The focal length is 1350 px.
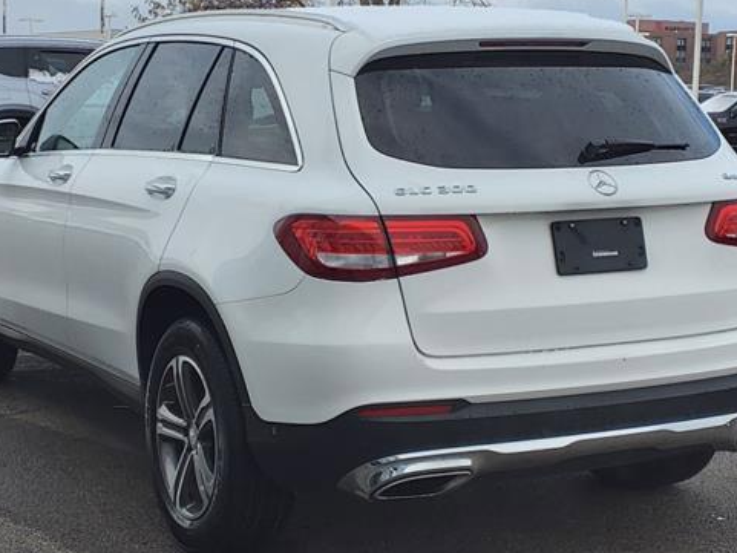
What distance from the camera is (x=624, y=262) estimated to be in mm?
4033

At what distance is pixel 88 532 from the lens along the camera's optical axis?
4723 millimetres

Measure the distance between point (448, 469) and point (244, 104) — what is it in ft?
4.87

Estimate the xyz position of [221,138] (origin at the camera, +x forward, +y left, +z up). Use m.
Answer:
(4.55, 0.50, 0.47)

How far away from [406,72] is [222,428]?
1223mm

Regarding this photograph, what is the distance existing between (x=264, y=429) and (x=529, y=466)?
778mm

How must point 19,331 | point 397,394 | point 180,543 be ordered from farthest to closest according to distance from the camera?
point 19,331 > point 180,543 > point 397,394

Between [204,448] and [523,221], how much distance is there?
51.8 inches

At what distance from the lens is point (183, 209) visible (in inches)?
176

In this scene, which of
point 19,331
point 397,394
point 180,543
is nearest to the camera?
point 397,394

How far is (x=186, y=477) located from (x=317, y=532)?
1.75 feet

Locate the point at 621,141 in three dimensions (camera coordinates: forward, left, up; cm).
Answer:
(420, -79, 42)

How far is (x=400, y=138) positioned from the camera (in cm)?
397

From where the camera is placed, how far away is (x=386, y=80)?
13.4ft

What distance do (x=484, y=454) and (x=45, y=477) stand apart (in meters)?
2.30

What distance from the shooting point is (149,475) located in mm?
5419

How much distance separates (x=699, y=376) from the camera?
4123 millimetres

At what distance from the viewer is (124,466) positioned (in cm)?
555

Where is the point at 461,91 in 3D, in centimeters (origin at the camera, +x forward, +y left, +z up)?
(410, -28, 56)

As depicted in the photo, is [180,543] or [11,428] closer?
[180,543]

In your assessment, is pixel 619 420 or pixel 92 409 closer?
pixel 619 420

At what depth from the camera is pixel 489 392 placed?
3817mm
